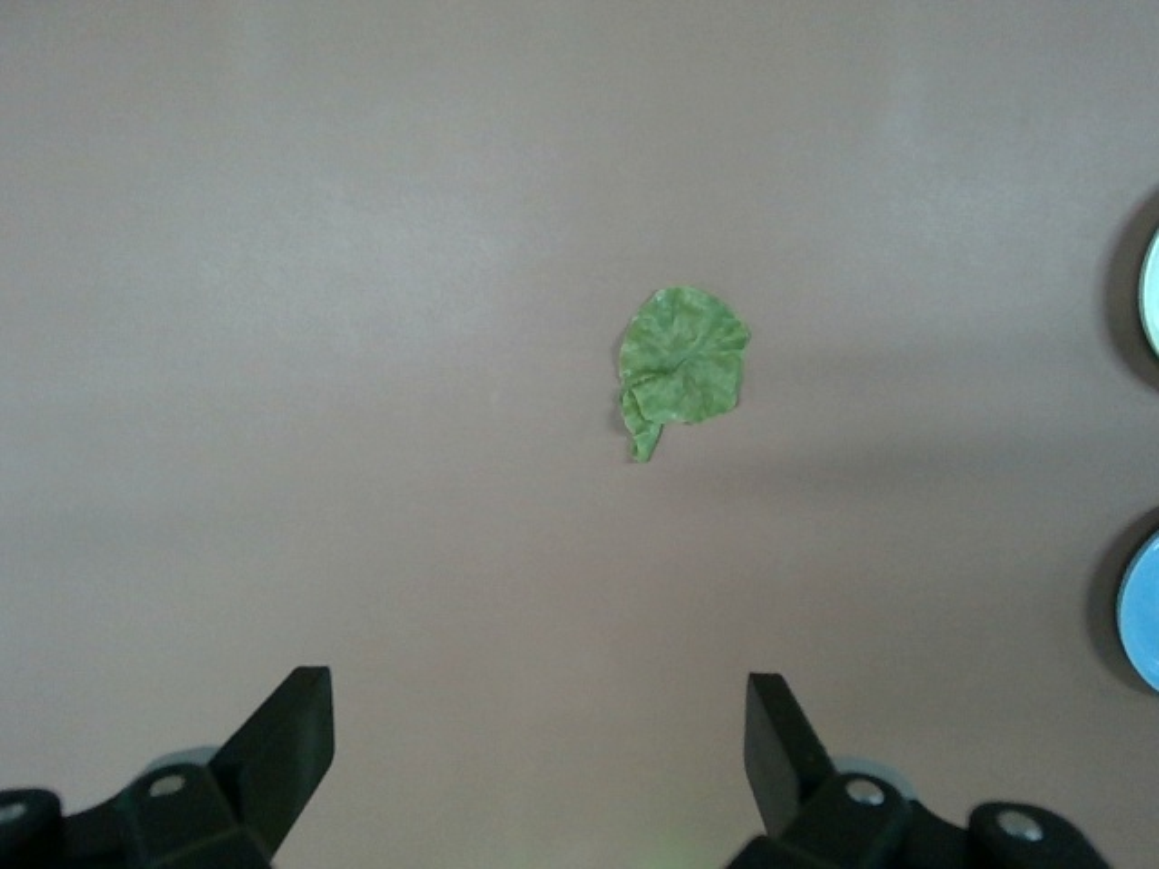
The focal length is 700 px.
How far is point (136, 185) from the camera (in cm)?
57.6
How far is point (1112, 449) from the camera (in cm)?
59.3
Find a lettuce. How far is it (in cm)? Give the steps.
Position in the image: (678, 368)
Endpoints: (618, 373), (743, 373)
Apparent size = 743 - 618 = 125 px
Physical size: about 10.4 cm
Depth = focal length * physical size / apparent size = 700 * 10.4 / 125 = 58.2 cm
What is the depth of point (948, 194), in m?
0.560
